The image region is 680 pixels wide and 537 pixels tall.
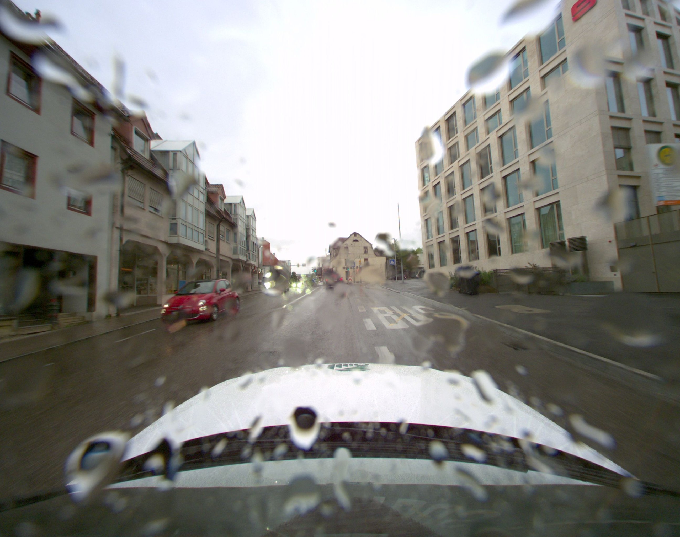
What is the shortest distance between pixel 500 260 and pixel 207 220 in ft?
82.2

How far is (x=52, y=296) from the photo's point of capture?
8.48 metres

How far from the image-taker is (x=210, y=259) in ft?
65.5

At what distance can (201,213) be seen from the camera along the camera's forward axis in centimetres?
1738

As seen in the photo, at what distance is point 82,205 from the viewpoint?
31.7 feet

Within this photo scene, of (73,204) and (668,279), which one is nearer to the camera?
(73,204)

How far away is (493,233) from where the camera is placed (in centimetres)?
2429

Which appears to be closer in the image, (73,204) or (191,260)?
(73,204)

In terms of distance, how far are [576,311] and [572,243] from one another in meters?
12.6

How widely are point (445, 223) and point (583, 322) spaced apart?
27.3 m

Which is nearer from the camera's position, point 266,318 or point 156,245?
point 266,318

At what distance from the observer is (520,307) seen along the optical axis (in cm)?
798

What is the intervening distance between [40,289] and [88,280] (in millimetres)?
1519

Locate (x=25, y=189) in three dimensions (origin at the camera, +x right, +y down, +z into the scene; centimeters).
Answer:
(-973, -234, 776)

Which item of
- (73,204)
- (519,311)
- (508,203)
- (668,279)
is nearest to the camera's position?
(519,311)

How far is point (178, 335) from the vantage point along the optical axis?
851 cm

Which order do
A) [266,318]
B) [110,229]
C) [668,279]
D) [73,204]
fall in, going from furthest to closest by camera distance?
[668,279]
[110,229]
[73,204]
[266,318]

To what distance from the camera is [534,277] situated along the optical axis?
12.9m

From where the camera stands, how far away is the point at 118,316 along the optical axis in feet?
35.2

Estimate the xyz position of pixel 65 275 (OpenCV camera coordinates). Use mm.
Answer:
(-10653, 309, 9708)

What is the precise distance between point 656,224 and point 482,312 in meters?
17.4

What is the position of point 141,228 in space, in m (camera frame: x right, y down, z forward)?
(-9.87, -1.86, 12.35)

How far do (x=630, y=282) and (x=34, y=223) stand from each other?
27361 millimetres
